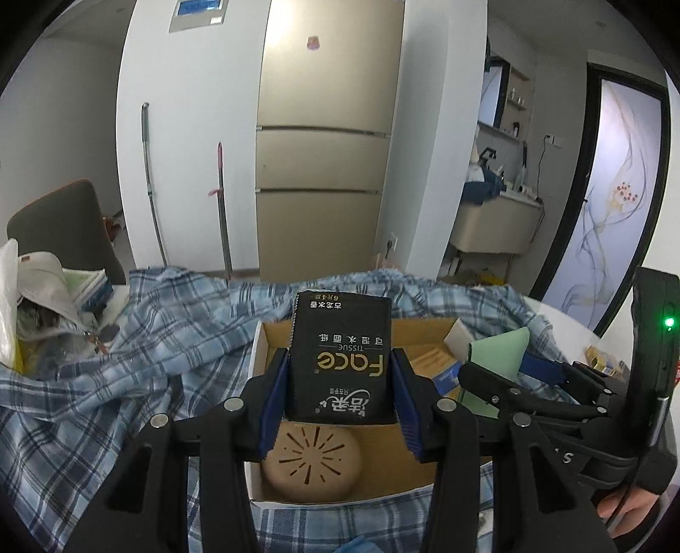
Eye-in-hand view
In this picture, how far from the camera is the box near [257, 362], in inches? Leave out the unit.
9.1
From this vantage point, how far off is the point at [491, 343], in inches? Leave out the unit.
6.3
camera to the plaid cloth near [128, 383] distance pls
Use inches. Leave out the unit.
6.5
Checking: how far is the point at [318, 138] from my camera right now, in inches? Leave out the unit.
34.2
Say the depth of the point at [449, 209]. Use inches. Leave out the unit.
49.9
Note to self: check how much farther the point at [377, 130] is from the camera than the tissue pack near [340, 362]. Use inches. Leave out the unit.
30.9
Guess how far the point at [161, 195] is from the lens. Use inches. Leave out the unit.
48.2
